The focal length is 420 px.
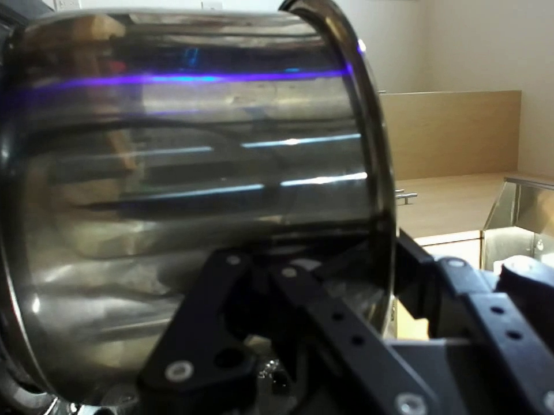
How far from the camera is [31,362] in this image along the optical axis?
5.32 inches

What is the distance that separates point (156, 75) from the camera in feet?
0.452

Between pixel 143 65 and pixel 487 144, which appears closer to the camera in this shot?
pixel 143 65

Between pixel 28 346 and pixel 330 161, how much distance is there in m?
0.109

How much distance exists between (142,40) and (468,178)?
5.868ft

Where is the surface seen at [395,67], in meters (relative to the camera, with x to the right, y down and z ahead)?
(0.702, -0.836, 2.474)

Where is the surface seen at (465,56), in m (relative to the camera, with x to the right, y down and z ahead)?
(0.972, -0.780, 2.114)

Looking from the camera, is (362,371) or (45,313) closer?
(362,371)

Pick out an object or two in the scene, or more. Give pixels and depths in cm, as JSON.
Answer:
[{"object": "dish", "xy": [184, 190], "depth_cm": 13.4}]

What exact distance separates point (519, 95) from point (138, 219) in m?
2.036

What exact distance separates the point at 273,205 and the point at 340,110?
4.0 cm

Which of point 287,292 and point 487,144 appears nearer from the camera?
point 287,292

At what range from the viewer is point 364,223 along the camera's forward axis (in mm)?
142

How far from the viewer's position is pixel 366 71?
0.145 metres

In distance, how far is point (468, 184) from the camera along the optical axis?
159.5 centimetres

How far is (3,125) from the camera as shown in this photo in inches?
5.11

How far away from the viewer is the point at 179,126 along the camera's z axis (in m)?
0.135

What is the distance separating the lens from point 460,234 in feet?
3.210
